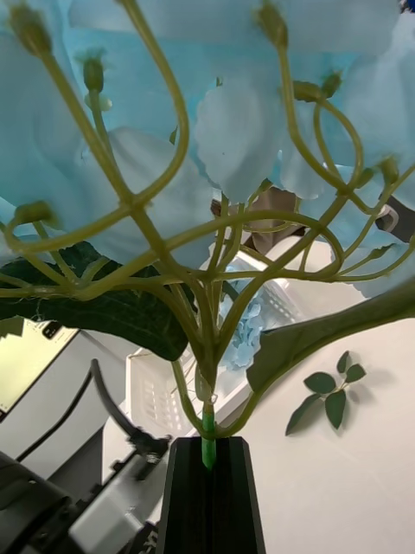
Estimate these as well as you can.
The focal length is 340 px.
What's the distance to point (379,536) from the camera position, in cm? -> Approx. 33 cm
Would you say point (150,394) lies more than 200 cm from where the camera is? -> No
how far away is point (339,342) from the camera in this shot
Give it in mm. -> Approx. 542 mm
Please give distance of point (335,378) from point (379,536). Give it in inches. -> Approx. 8 in
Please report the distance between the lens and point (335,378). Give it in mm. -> Approx. 496 mm
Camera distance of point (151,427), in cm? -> Approx. 60 cm
